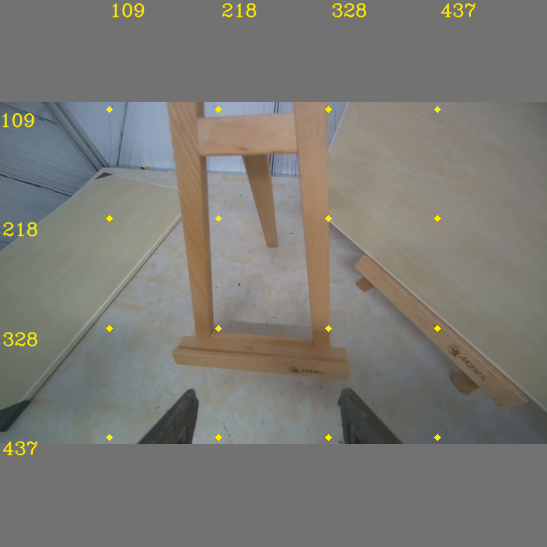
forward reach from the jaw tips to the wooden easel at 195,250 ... 9.7 cm
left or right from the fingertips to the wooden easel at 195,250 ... left
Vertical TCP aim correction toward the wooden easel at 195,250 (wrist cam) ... up
